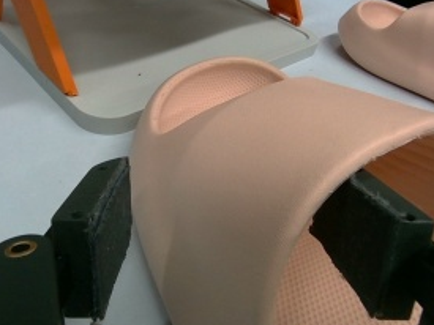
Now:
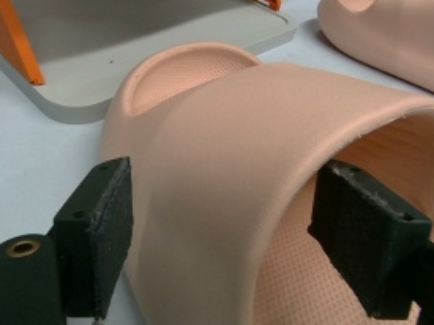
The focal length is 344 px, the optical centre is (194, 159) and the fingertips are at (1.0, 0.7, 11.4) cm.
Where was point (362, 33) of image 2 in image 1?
[383, 50]
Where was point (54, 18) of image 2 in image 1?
[85, 30]
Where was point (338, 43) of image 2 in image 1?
[359, 59]
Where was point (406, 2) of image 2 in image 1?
[428, 21]
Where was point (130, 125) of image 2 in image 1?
[157, 142]
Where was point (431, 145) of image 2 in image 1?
out of view
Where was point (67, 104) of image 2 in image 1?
[98, 115]
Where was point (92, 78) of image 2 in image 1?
[122, 90]
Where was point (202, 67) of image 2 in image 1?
[229, 81]
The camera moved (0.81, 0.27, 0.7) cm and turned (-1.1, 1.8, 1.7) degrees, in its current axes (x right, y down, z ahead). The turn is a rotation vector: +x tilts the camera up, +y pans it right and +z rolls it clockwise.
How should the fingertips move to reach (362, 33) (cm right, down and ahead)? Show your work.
Match in image 1: (383, 50)
Lens distortion: small
Without the rotation = (383, 50) rotated by (1.1, -1.8, -1.7) degrees = (367, 39)
Disparity in y = 39 - 33 = 6 px, too small to triangulate
Estimated depth: about 28.6 cm
Right of the camera: about 14.1 cm
Down from the camera: about -10.6 cm
From the fingertips = (right, down, depth) - fingertips = (14.1, -10.6, 28.6) - (1.0, 0.7, 11.4) = (13.1, -11.3, 17.2) cm
Between the fingers? no
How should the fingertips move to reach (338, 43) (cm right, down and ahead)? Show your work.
Match in image 1: (359, 59)
Lens distortion: small
Without the rotation = (359, 59) rotated by (1.1, -1.8, -1.7) degrees = (344, 49)
Disparity in x = 344 - 338 = 6 px, too small to triangulate
Estimated depth: about 30.4 cm
Right of the camera: about 12.9 cm
Down from the camera: about -10.4 cm
From the fingertips = (right, down, depth) - fingertips = (12.9, -10.4, 30.4) - (1.0, 0.7, 11.4) = (11.9, -11.1, 19.0) cm
Between the fingers? no
